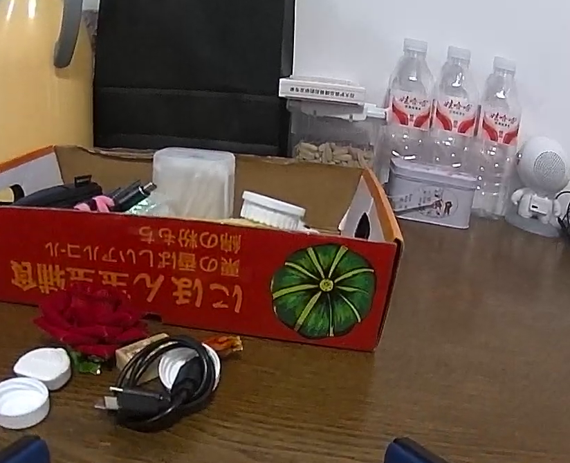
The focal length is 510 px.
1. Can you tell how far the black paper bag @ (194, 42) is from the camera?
612 millimeters
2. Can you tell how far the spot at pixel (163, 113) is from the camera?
638 millimeters
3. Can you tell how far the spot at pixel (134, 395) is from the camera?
212 millimeters
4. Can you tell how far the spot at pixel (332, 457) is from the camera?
211 millimeters
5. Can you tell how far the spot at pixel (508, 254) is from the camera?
539 millimeters
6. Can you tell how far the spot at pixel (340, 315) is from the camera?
292 millimeters
